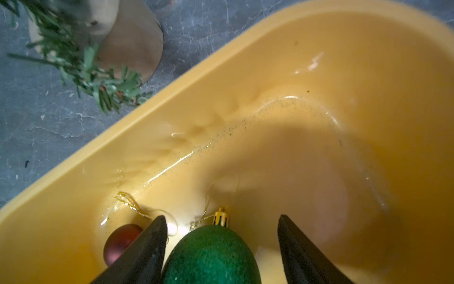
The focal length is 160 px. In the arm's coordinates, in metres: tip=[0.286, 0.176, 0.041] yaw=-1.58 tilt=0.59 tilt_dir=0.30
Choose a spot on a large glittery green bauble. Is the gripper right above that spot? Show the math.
Large glittery green bauble: at (211, 256)
Going straight down, the gripper lands at: (224, 228)
Offset right in the image ~ -0.001 m
Offset up in the image ~ -0.002 m
Image right, in the arm's axes = (cos(yaw), sin(yaw)) = (cos(-1.58), sin(-1.58)) = (-0.009, -1.000)
Image up, in the arm's axes = (-sin(yaw), cos(yaw)) = (1.000, -0.009)
Move = offset right * image right + offset up * image up = -0.001 * (-0.009, -1.000) + (-0.002) * (1.000, -0.009) = (-0.002, 0.001) m
New position = tip + move = (0.286, 0.176) + (-0.002, 0.001) = (0.284, 0.177) m
Length of the move = sqrt((-0.002)**2 + 0.001**2) = 0.002 m
Lined up (within 0.02 m)? 0.002 < 0.02, so yes
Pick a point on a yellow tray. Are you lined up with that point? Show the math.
Yellow tray: at (306, 125)
Going straight down, the gripper lands at: (224, 228)
Offset right in the image ~ 0.054 m
Offset up in the image ~ 0.062 m
Image right, in the arm's axes = (cos(yaw), sin(yaw)) = (cos(-1.58), sin(-1.58)) = (-0.009, -1.000)
Image up, in the arm's axes = (-sin(yaw), cos(yaw)) = (1.000, -0.009)
Move = offset right * image right + offset up * image up = 0.054 * (-0.009, -1.000) + 0.062 * (1.000, -0.009) = (0.062, -0.055) m
New position = tip + move = (0.286, 0.176) + (0.062, -0.055) = (0.348, 0.121) m
Length of the move = sqrt(0.062**2 + (-0.055)**2) = 0.083 m
Lined up (within 0.02 m)? 0.083 >= 0.02, so no
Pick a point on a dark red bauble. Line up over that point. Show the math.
Dark red bauble: at (123, 236)
Going straight down, the gripper lands at: (224, 228)
Offset right in the image ~ -0.079 m
Offset up in the image ~ -0.016 m
Image right, in the arm's axes = (cos(yaw), sin(yaw)) = (cos(-1.58), sin(-1.58)) = (-0.009, -1.000)
Image up, in the arm's axes = (-sin(yaw), cos(yaw)) = (1.000, -0.009)
Move = offset right * image right + offset up * image up = -0.079 * (-0.009, -1.000) + (-0.016) * (1.000, -0.009) = (-0.015, 0.079) m
New position = tip + move = (0.286, 0.176) + (-0.015, 0.079) = (0.271, 0.255) m
Length of the move = sqrt((-0.015)**2 + 0.079**2) = 0.080 m
Lined up before moving (within 0.02 m)? 0.080 >= 0.02, so no
